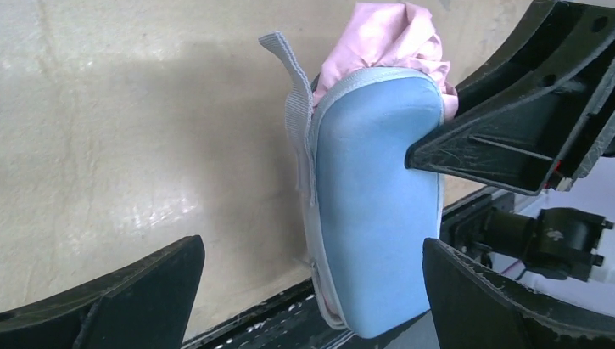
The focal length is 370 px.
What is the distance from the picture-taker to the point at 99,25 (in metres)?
0.195

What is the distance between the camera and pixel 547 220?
1.480ft

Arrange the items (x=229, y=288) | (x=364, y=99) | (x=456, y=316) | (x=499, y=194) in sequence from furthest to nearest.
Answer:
(x=499, y=194), (x=229, y=288), (x=364, y=99), (x=456, y=316)

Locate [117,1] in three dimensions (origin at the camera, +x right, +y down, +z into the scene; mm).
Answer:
(-99, -91, 199)

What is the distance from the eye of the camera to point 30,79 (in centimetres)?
18.1

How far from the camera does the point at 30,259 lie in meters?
0.191

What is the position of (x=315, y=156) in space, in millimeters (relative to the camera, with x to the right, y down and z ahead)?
(4, -9, 183)

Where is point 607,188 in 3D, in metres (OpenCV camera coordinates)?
(0.559, 0.027, 0.641)

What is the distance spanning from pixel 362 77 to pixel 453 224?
365mm

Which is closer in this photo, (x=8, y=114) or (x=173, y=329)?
(x=173, y=329)

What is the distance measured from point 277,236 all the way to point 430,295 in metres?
0.176

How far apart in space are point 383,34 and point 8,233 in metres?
0.205

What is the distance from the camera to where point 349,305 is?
22.4cm

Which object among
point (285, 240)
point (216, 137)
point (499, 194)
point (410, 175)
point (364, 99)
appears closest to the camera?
point (364, 99)

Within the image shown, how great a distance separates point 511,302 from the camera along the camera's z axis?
7.7cm

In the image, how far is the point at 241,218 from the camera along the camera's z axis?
0.879 ft

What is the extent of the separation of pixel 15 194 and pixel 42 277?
4.6 centimetres

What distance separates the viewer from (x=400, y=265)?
8.80 inches

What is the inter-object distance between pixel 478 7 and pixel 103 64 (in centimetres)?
42.9

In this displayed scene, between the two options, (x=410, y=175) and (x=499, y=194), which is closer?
(x=410, y=175)

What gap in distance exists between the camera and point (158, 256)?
117 mm

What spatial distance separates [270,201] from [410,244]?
11.3 centimetres

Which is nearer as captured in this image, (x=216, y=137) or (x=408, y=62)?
(x=408, y=62)
